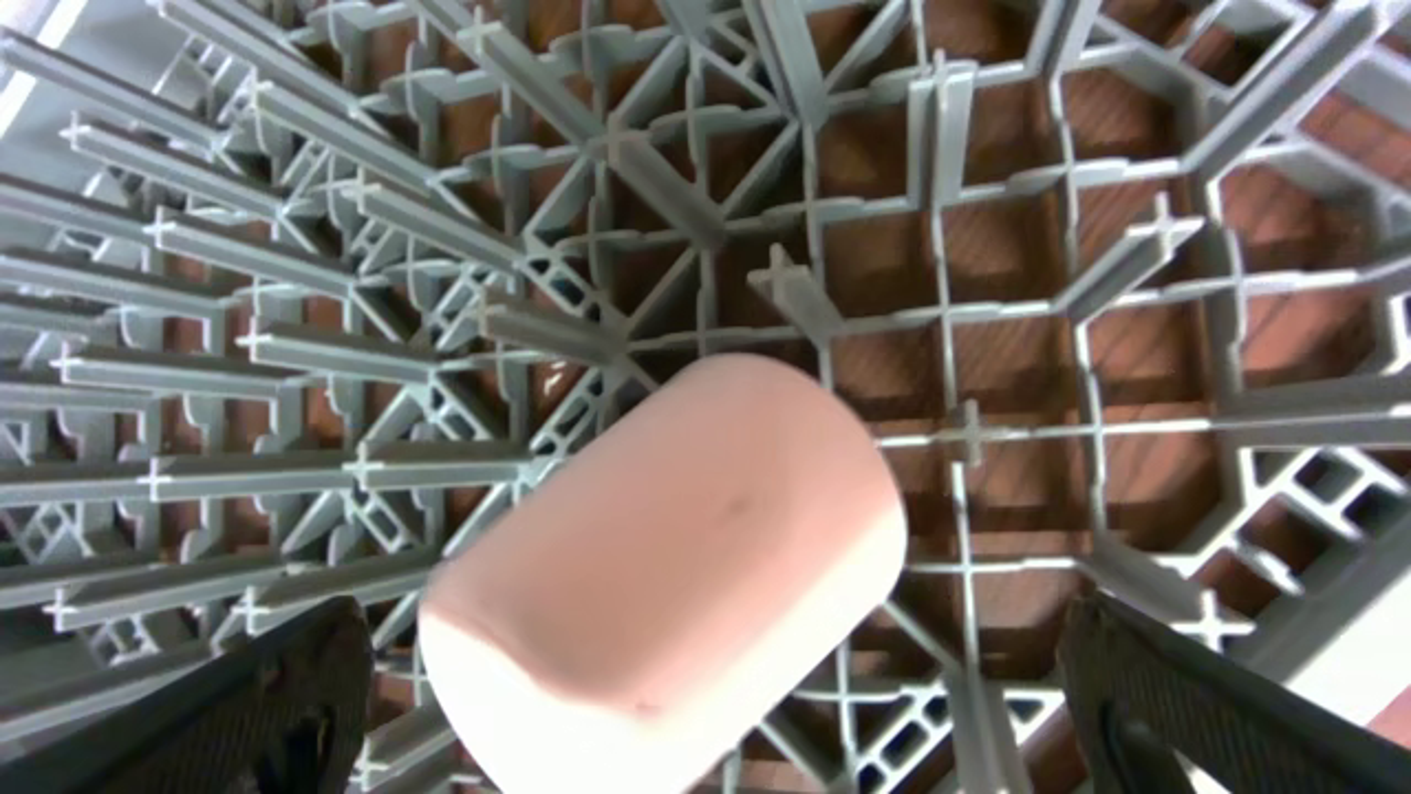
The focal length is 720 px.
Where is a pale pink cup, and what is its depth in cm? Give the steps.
Pixel: (673, 581)
Endpoints: (470, 754), (864, 431)
Apparent size = sqrt((864 - 470)^2 + (754 - 431)^2) = 509 px
Actual size: about 9.9 cm
Depth = focal length * actual size / apparent size = 720 * 9.9 / 509 = 14.0 cm
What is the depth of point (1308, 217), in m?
0.205
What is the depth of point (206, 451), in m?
0.304
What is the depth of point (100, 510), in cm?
32.5
